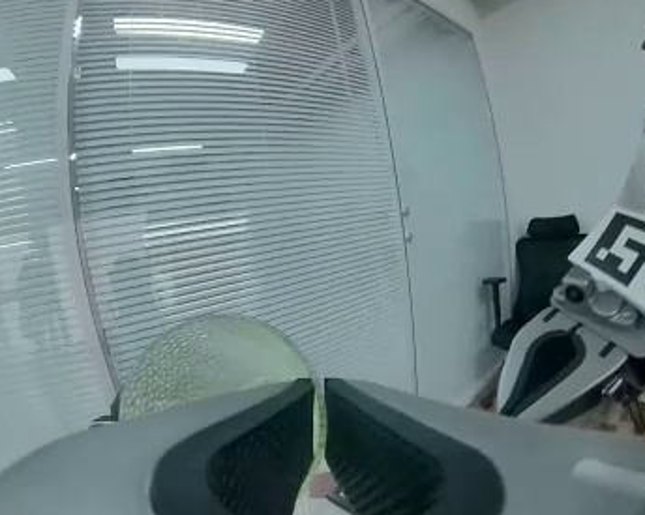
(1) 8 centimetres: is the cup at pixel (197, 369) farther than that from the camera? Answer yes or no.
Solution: Yes.
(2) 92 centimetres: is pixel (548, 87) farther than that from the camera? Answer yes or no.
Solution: Yes.
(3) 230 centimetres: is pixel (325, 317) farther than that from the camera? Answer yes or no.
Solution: No.
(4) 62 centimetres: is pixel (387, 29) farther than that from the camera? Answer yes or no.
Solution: Yes.
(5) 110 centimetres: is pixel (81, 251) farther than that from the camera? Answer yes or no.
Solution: No.
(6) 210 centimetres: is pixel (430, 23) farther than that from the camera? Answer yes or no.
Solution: No.
